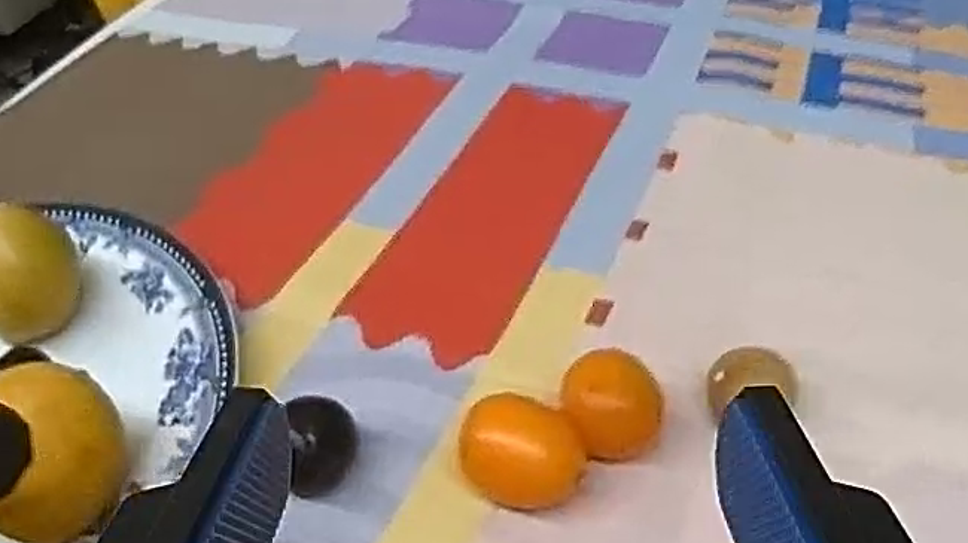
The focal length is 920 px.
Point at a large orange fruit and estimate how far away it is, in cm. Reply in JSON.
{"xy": [517, 447], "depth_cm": 24.8}
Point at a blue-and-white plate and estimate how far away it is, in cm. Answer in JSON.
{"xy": [154, 332], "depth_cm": 31.5}
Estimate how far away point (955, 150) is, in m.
0.401
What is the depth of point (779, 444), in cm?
9.7
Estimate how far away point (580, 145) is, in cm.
41.7
